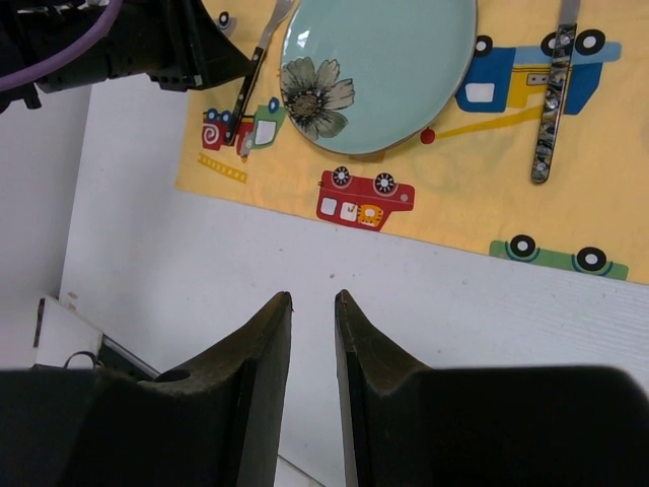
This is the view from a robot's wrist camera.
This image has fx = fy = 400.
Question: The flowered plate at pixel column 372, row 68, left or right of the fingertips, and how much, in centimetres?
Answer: About 5.0 centimetres to the right, I think.

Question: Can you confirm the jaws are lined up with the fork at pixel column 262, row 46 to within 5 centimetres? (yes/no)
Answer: No

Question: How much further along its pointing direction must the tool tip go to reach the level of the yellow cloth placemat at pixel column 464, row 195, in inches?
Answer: Approx. 6.5 inches.

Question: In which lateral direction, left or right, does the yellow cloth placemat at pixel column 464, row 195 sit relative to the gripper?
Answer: Pretty sure it's right.

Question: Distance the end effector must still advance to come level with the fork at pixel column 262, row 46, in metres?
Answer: Looks like 0.385 metres.

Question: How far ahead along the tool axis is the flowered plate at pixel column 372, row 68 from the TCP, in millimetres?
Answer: Still 286 millimetres.

